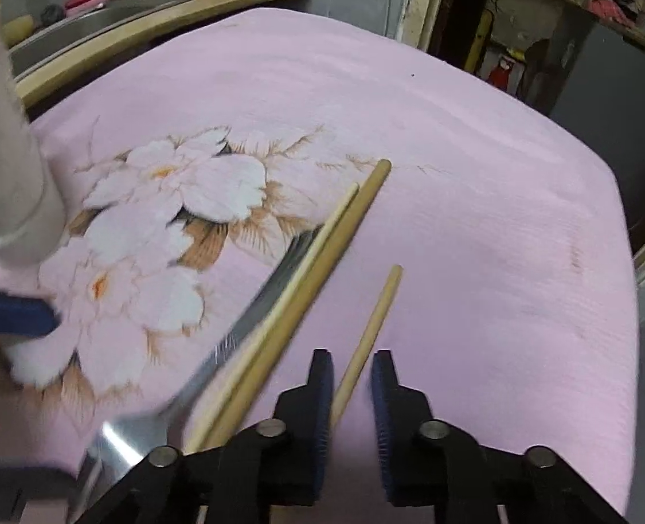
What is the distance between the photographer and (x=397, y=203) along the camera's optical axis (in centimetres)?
18.1

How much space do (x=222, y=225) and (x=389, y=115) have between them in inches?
5.58

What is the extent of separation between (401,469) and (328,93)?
241 millimetres

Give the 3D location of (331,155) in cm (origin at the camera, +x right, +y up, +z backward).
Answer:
(0.4, 6.2, -19.8)

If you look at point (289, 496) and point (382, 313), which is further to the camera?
point (382, 313)

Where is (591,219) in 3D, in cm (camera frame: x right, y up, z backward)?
(18.6, 3.1, -19.3)

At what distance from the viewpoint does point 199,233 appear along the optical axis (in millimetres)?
159

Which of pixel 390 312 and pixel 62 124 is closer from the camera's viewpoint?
pixel 390 312

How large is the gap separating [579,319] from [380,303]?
10.4 centimetres

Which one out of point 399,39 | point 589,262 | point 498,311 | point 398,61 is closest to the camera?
point 498,311

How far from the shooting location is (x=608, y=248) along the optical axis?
6.98 inches

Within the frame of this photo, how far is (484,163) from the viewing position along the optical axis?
0.692 ft

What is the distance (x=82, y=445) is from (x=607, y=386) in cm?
22.7

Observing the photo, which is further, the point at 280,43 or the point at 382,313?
the point at 280,43

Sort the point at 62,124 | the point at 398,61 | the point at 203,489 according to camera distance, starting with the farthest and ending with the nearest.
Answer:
the point at 398,61
the point at 62,124
the point at 203,489

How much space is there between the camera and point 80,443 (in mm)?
98

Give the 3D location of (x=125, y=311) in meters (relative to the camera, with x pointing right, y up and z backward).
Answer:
(-0.083, -0.020, -0.132)

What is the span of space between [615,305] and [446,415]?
12.9 cm

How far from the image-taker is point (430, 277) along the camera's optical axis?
6.03 inches

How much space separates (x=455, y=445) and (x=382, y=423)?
24mm

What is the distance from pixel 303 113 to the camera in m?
0.220

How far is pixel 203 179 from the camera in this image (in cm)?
17.7

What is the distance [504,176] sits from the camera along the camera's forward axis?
0.676 ft
